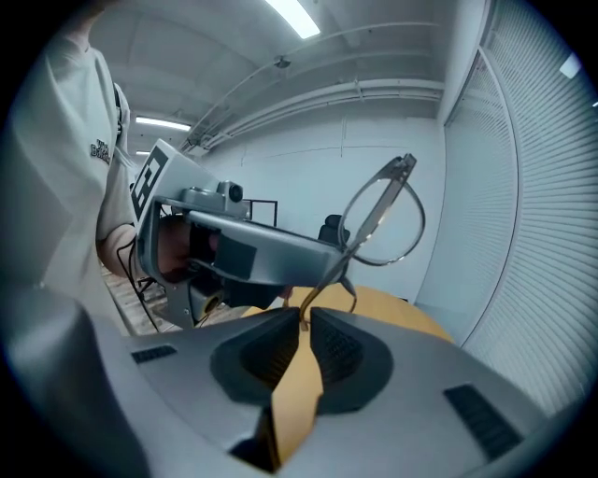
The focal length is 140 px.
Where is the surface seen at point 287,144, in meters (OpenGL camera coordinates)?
(-0.320, 1.783, -2.399)

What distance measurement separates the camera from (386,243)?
169.4 centimetres

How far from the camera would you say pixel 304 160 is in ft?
7.38

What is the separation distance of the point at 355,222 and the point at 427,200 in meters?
0.98

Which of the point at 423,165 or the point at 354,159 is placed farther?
the point at 354,159

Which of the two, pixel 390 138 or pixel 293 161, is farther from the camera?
pixel 293 161

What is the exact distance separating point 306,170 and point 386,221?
4.959 ft

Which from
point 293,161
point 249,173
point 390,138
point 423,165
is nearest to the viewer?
point 423,165

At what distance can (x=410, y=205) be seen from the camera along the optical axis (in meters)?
1.47

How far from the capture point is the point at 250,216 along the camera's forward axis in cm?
209.4

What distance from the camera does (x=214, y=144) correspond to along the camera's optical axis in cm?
306.3

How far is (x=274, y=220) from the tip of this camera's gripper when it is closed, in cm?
212.4

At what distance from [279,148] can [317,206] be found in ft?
4.79

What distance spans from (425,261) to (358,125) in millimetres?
2100

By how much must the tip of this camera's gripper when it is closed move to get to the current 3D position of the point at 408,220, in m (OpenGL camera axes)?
(1.293, 0.257, -1.389)

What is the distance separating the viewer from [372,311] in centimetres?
65.1

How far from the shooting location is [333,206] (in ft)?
6.85

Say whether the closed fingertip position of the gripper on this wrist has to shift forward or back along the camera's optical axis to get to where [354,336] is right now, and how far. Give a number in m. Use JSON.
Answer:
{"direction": "back", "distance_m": 0.041}

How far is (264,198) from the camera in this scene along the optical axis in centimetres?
283.4

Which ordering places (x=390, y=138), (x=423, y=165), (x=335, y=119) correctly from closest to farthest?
(x=423, y=165) → (x=390, y=138) → (x=335, y=119)

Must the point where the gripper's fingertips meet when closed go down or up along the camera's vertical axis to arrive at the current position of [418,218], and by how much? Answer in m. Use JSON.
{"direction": "up", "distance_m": 0.276}

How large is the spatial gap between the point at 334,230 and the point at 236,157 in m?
3.35

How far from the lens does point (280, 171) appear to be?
2.55 meters

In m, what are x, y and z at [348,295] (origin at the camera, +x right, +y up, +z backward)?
(0.262, -0.347, -0.785)

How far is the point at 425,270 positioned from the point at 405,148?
61.64 inches

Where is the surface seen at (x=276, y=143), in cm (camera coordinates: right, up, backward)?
(-57.0, 192.1, -253.5)

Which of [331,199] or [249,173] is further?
[249,173]
